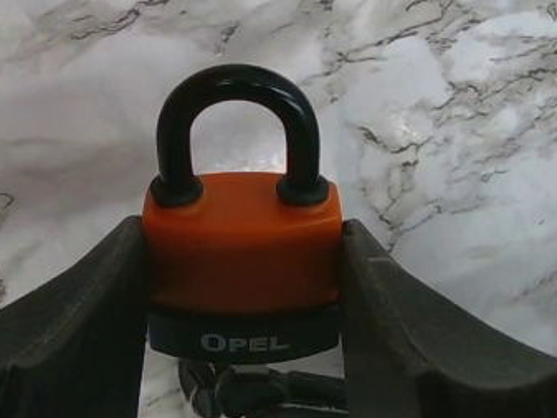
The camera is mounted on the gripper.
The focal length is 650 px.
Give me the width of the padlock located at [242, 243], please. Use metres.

0.041 m

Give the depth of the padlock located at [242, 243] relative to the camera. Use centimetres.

13.2 cm

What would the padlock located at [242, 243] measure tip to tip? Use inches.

2.5 in

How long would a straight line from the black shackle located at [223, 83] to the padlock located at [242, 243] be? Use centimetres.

3.3 cm

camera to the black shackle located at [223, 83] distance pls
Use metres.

0.125 m

